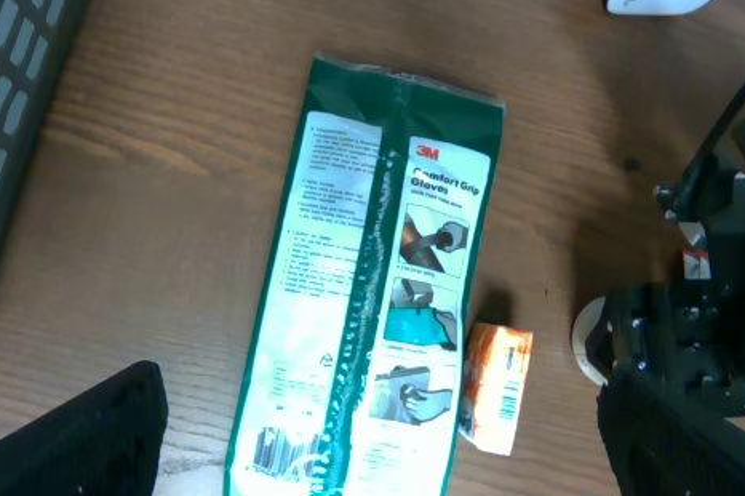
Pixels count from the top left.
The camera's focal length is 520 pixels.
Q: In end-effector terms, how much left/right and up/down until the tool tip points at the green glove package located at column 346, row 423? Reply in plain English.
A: Depth aside, aligning with the green glove package needs a move of 20 millimeters left and 180 millimeters down.
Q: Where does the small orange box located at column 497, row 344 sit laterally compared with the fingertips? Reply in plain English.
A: The arm's lateral step to align the jaws with the small orange box is 74 millimeters right.
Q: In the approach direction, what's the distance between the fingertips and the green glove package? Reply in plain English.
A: Ignoring sideways offset, the green glove package is ahead of the fingertips along the approach axis by 152 millimeters.
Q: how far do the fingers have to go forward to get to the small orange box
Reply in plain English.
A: The forward offset of the small orange box from the gripper's fingertips along the gripper's pointing direction is 182 millimeters.
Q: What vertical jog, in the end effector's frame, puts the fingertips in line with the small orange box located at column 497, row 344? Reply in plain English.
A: The gripper's vertical error to the small orange box located at column 497, row 344, expressed in its own frame, is 146 millimeters down.
